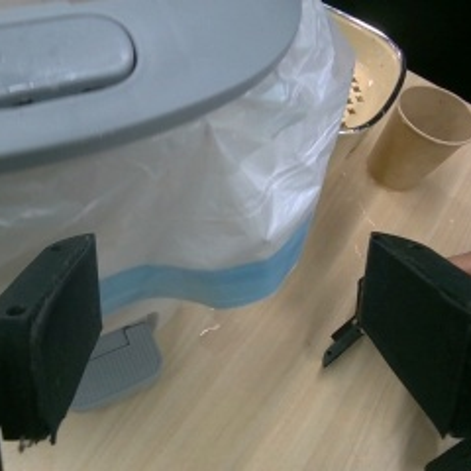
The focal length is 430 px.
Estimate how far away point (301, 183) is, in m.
0.14
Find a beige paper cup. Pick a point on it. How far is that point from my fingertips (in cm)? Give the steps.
Where the fingertips would meet: at (229, 259), depth ≈ 11.2 cm
Beige paper cup: at (430, 122), depth ≈ 40.2 cm
Ahead = object depth - fingertip depth = 40.2 - 11.2 = 29.0 cm
Right of the fingertips ≈ 22.0 cm
Down from the fingertips ≈ -11.3 cm
Distance = sqrt(ahead^2 + right^2 + down^2) = sqrt(29.0^2 + 22.0^2 + (-11.3)^2) = 38.1 cm
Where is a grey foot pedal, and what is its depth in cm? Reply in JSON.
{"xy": [124, 362], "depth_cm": 27.5}
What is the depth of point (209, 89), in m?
0.10
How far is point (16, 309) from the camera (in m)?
0.07
